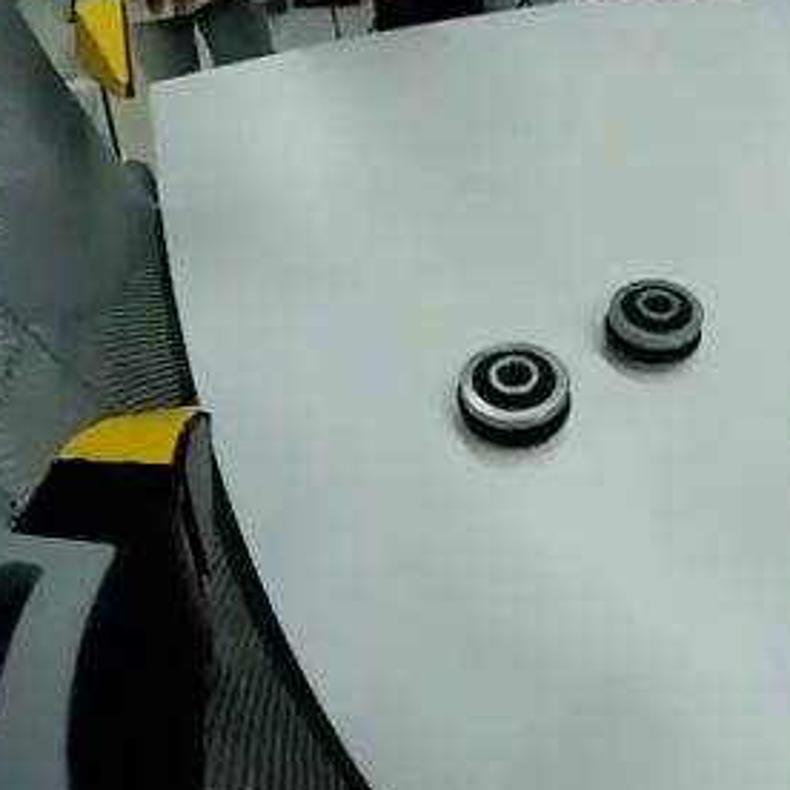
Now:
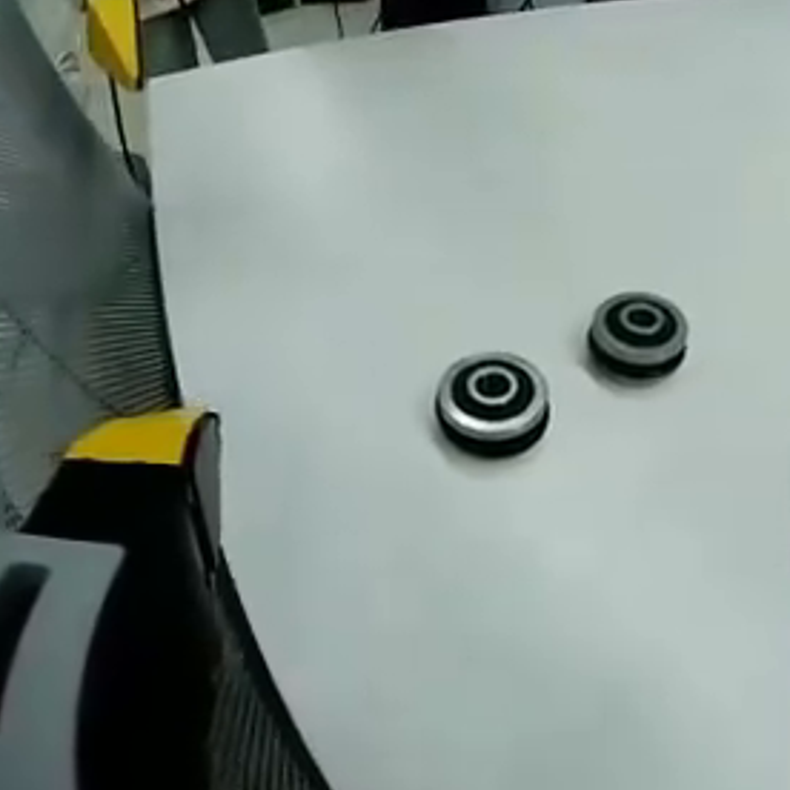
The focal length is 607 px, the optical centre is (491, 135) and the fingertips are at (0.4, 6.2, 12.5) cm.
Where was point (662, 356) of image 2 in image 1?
[678, 341]
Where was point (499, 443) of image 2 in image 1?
[521, 432]
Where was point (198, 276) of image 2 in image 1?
[207, 280]
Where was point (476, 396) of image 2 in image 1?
[498, 385]
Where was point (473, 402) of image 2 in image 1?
[495, 391]
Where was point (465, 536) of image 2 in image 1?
[484, 528]
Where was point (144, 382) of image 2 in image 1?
[158, 386]
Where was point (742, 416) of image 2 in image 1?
[754, 403]
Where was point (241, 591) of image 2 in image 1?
[261, 587]
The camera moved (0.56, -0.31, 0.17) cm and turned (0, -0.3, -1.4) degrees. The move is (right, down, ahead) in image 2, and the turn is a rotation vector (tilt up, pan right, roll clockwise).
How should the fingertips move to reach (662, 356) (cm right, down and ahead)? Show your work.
In image 1: (678, 341)
Lens distortion: too large to triangulate
Depth ≈ 23.4 cm
Right of the camera ≈ 7.1 cm
Down from the camera ≈ 9.2 cm
Offset = (right, down, depth) - fingertips = (7.1, 9.2, 23.4) - (0.4, 6.2, 12.5) = (6.7, 3.0, 10.9) cm
Between the fingers? no
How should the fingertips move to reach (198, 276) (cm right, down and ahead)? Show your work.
In image 1: (207, 280)
Lens distortion: too large to triangulate
Depth ≈ 29.9 cm
Right of the camera ≈ -16.0 cm
Down from the camera ≈ 7.7 cm
Offset = (right, down, depth) - fingertips = (-16.0, 7.7, 29.9) - (0.4, 6.2, 12.5) = (-16.4, 1.5, 17.4) cm
Between the fingers? no
